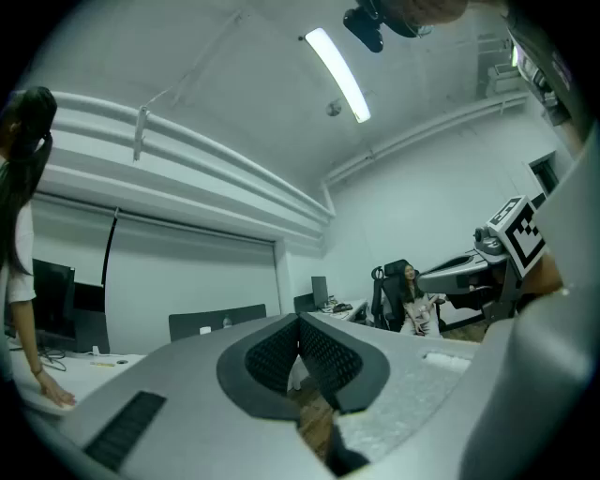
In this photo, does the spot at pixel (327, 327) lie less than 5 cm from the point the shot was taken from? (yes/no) No
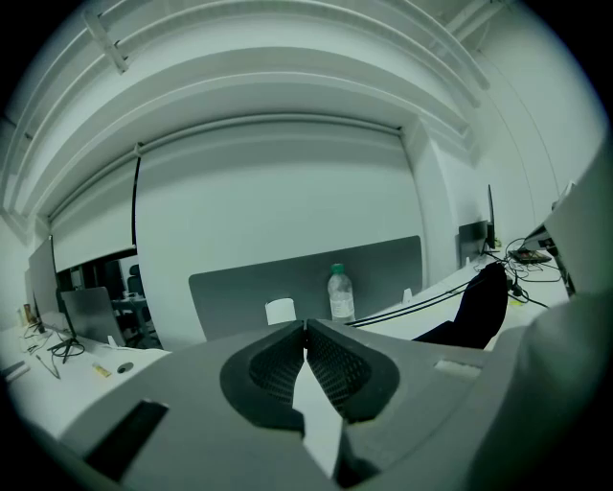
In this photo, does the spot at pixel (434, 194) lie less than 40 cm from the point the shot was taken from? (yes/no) No
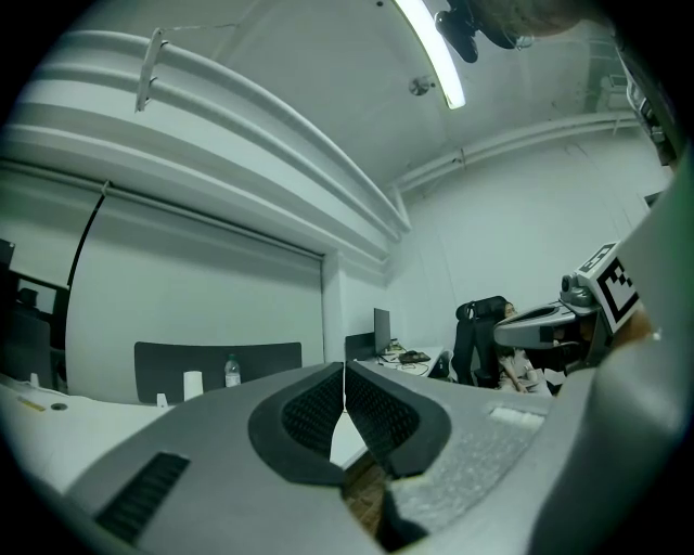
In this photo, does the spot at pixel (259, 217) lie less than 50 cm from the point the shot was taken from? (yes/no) No
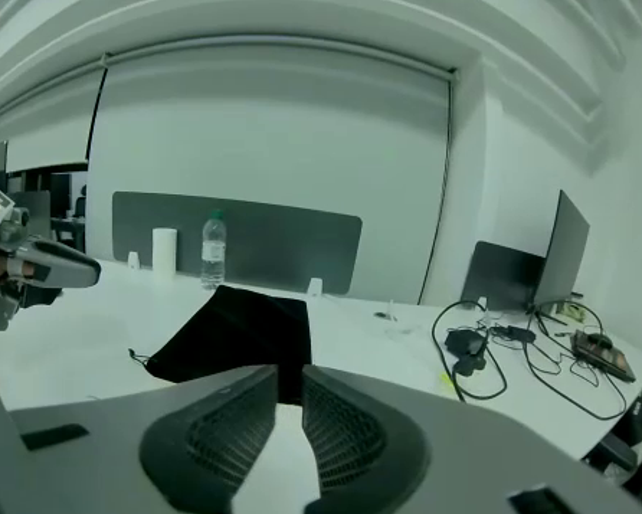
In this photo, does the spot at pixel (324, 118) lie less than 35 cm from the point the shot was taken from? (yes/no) No
